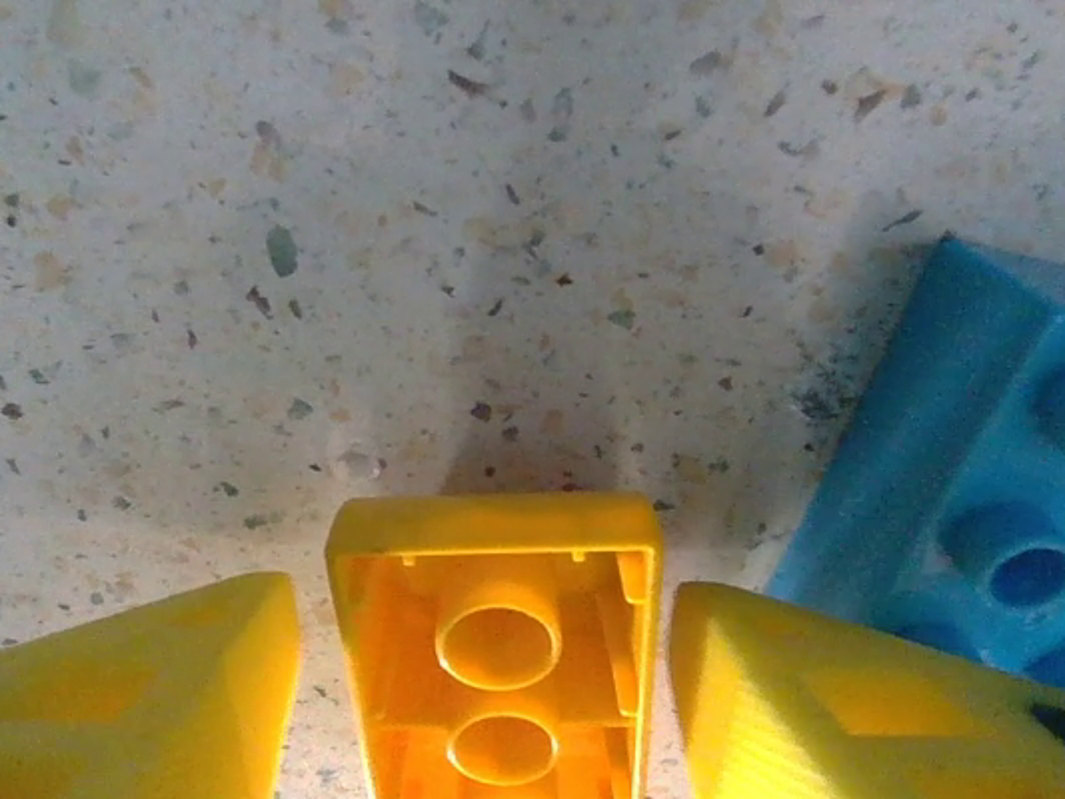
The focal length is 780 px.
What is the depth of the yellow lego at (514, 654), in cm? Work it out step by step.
True size ≈ 3.1 cm
Edge pixels: (348, 654), (652, 654)
Size in pixels = 652 − 348 = 304 px
Depth = focal length × true size / size in pixels = 780 × 3.1 / 304 = 8.0 cm
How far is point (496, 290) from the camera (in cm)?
8.6
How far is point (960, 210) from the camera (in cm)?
8.0
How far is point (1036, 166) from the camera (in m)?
0.078
